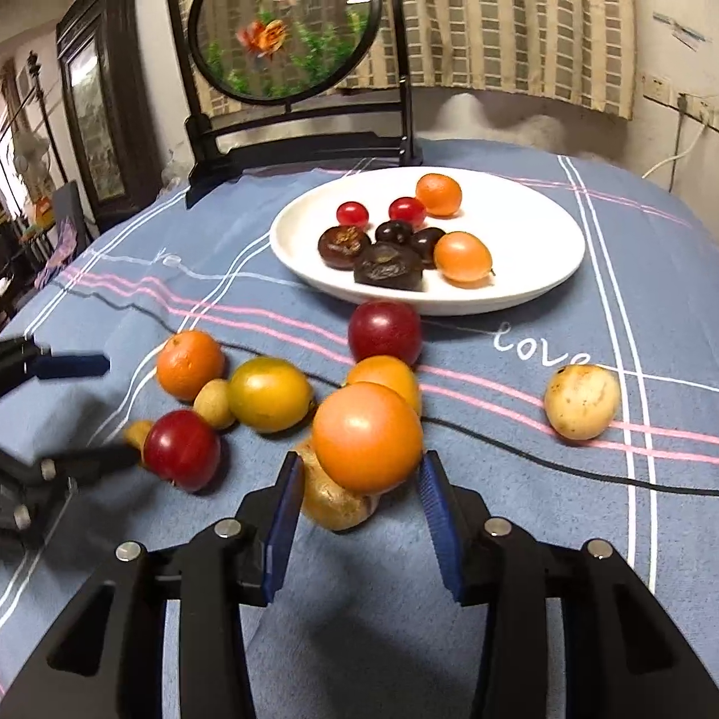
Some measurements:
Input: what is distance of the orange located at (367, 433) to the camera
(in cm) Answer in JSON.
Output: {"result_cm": 10.4}
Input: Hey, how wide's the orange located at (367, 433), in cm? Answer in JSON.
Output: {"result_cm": 3.5}
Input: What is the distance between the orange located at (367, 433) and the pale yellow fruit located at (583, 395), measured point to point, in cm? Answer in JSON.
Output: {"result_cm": 10.2}
